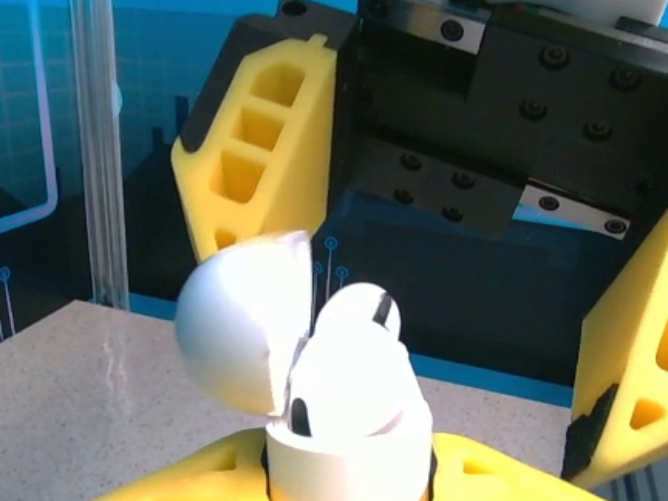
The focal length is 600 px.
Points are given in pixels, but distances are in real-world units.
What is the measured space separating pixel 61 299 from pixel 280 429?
0.869 meters

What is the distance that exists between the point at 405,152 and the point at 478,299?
0.615 meters

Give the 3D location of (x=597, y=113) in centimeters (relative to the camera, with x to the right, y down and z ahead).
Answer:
(6.2, -3.2, 13.9)

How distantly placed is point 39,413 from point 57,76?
16.77 inches

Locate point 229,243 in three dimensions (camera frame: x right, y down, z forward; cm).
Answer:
(-2.1, -0.1, 12.4)

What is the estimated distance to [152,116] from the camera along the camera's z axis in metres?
0.827

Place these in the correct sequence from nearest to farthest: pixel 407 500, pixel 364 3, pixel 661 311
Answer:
1. pixel 407 500
2. pixel 661 311
3. pixel 364 3

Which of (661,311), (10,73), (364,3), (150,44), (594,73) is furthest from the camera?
(150,44)

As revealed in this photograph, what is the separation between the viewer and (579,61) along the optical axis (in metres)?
0.132

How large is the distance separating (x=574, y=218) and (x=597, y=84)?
0.154ft

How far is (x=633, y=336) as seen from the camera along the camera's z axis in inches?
4.30

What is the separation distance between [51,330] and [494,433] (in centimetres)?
57.3

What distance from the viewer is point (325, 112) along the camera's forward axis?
0.139m

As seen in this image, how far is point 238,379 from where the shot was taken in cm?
7.3

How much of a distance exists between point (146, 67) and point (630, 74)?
0.773 m

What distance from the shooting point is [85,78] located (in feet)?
2.647

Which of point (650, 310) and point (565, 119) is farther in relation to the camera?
point (565, 119)

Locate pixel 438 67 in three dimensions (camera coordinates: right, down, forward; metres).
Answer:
(0.027, -0.048, 0.156)

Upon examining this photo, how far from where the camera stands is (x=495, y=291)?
74.6 centimetres

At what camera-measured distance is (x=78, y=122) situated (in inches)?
32.49

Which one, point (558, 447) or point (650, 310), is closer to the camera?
point (650, 310)

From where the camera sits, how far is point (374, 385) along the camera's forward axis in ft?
0.245

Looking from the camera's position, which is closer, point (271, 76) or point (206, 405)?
point (271, 76)
